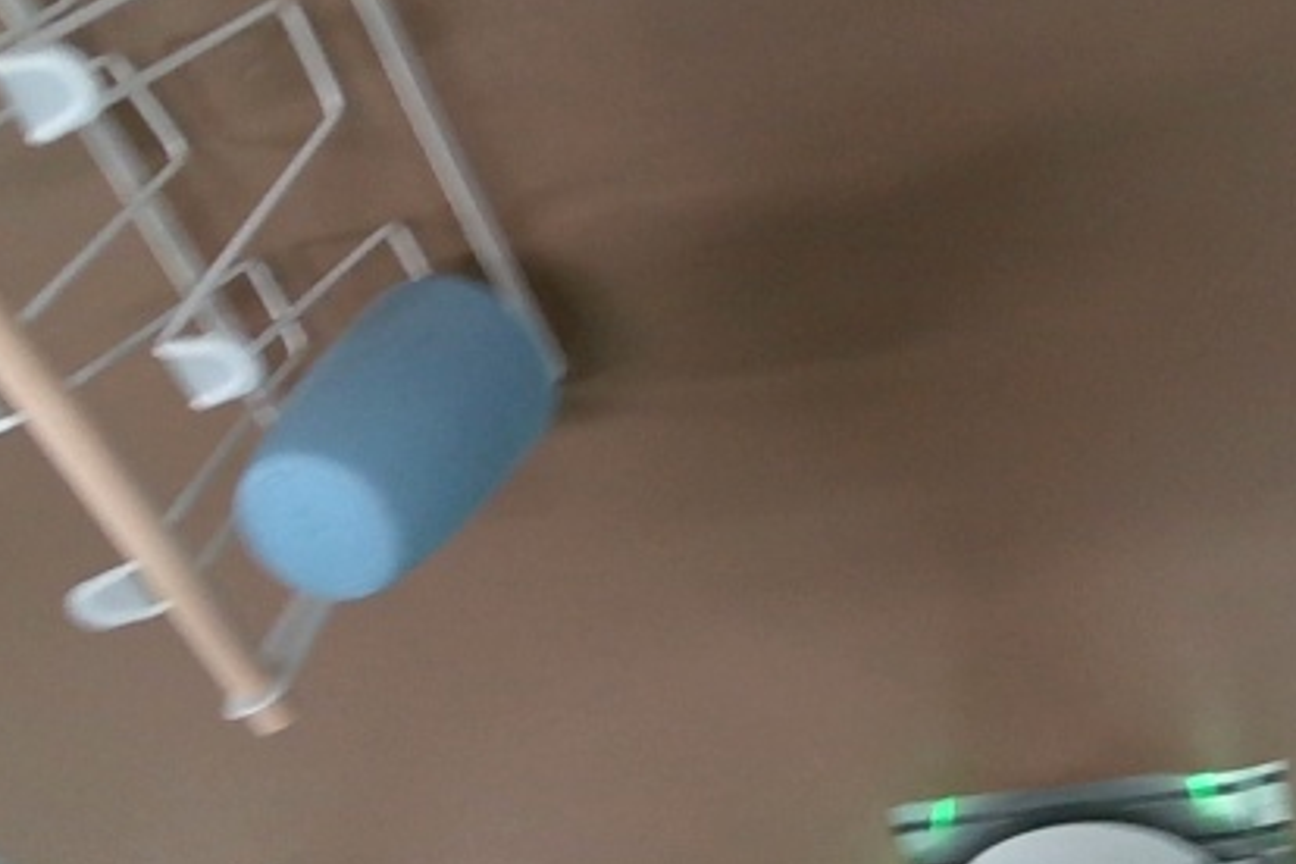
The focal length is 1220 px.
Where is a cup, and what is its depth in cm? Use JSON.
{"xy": [396, 442], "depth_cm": 37.1}
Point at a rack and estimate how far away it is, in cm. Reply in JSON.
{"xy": [186, 148], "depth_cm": 46.0}
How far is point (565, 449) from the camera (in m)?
0.52
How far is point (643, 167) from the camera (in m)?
0.44
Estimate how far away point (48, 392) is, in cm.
32.9
